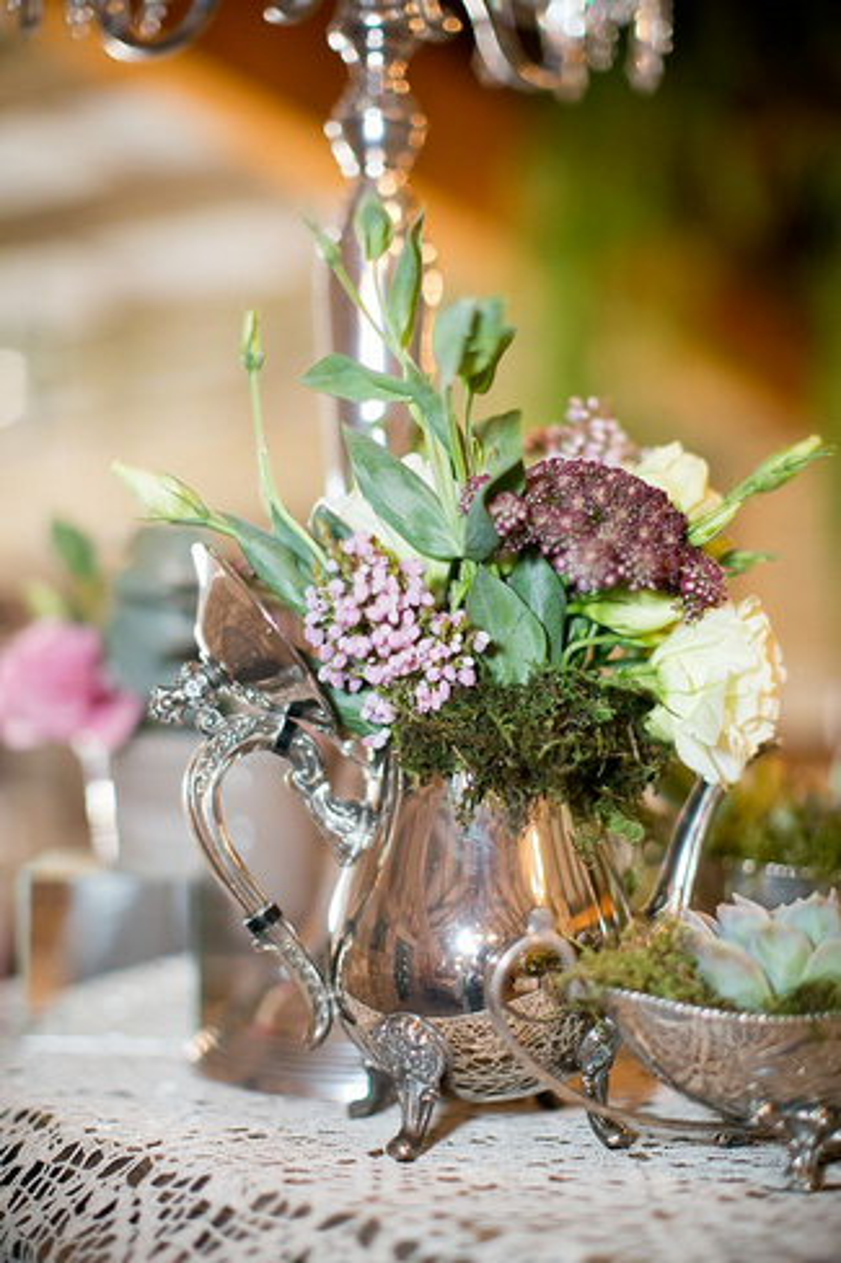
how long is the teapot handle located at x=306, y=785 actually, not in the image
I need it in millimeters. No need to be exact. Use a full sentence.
The maximum extent of the teapot handle located at x=306, y=785 is roughly 154 millimetres.
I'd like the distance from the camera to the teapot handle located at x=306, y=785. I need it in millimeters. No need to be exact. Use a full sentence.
In this image, the depth of the teapot handle located at x=306, y=785 is roughly 933 millimetres.
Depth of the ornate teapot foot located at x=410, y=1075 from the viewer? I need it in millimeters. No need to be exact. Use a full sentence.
The ornate teapot foot located at x=410, y=1075 lies at roughly 877 millimetres from the camera.
